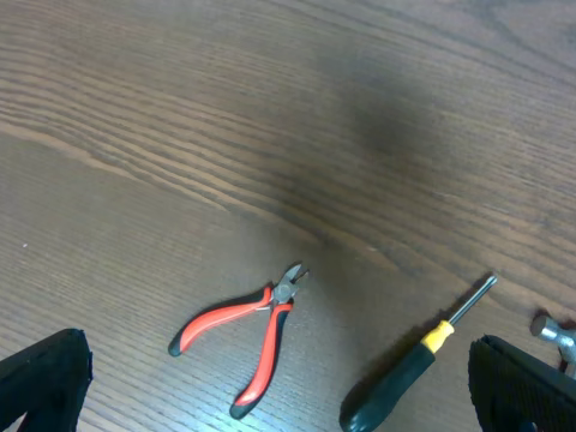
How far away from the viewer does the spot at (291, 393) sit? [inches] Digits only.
10.5
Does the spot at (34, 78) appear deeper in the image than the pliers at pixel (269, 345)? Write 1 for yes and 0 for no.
1
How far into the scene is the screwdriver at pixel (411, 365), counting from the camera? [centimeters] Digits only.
26.0
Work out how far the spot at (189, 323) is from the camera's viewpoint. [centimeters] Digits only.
28.0
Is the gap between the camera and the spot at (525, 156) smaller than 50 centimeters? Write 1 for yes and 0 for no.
1
